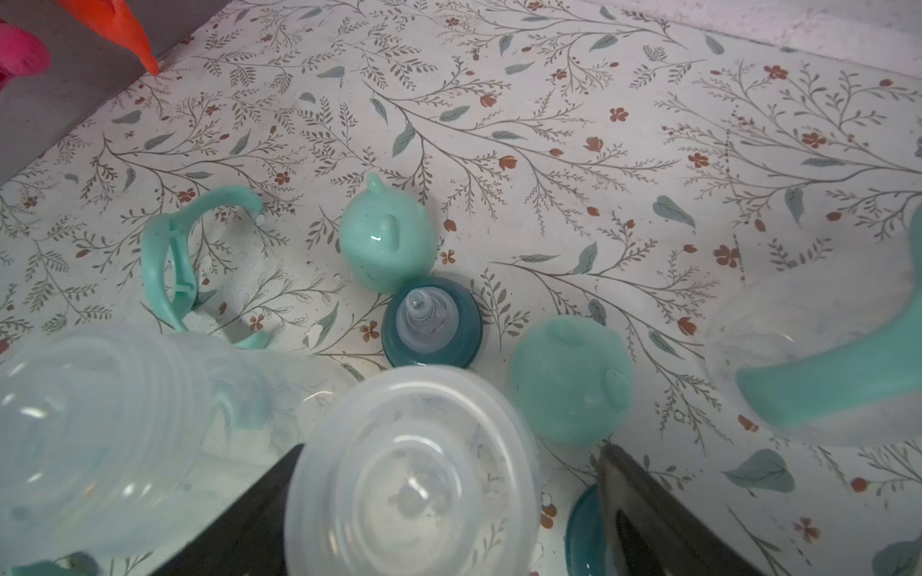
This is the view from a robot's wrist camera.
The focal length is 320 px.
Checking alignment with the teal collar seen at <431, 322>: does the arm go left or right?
Left

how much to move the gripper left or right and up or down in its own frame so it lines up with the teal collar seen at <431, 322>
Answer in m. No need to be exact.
0.02 meters left / 0.02 meters down

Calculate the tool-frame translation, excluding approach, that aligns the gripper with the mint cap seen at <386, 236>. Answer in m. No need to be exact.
0.05 meters left / 0.02 meters up

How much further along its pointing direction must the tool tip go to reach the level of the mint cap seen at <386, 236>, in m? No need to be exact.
0.13 meters

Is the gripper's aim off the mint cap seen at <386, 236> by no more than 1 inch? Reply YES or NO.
NO

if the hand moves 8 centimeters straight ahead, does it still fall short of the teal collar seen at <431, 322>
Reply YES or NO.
YES

